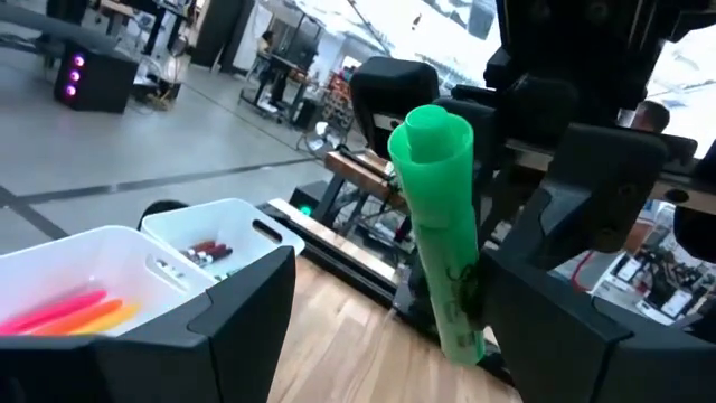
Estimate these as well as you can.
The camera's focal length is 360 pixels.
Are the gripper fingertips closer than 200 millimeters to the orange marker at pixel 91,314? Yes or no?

no

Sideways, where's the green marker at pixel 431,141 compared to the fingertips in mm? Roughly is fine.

5 to the right

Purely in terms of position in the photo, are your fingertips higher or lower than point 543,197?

lower

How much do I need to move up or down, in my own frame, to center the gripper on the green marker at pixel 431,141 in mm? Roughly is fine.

42 up

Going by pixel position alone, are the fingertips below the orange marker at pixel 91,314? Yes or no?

no

